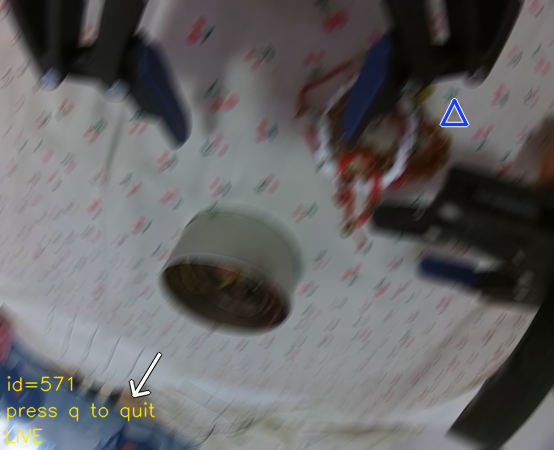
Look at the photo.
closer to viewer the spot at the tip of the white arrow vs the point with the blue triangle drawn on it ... the point with the blue triangle drawn on it
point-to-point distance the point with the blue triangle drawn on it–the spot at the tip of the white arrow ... 101.6 centimeters
